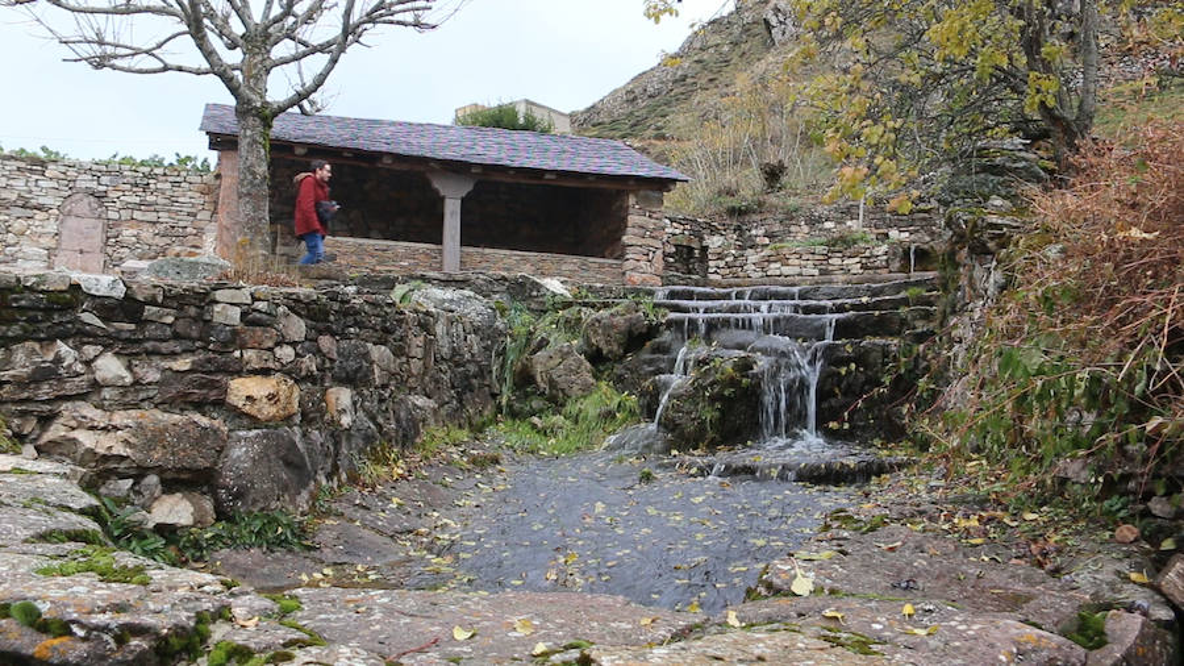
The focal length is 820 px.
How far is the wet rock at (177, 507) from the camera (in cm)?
395.3
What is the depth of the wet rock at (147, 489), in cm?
389.1
